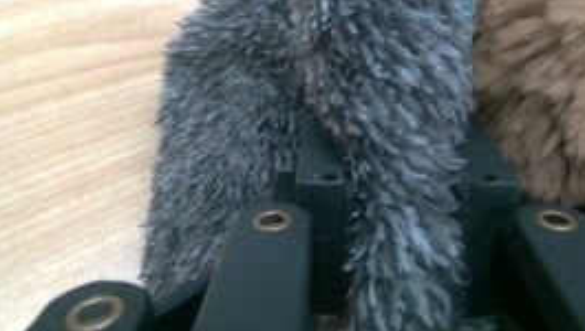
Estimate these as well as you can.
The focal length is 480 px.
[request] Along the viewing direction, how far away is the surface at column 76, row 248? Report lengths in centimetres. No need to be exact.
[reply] 15 cm
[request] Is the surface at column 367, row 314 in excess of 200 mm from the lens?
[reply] no
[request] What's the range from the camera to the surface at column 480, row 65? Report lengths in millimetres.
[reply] 109 mm
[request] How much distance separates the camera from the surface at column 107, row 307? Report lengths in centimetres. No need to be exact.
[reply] 7 cm
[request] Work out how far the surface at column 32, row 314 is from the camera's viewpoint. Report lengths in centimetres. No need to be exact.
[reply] 14 cm
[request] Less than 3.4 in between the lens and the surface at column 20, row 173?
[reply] no
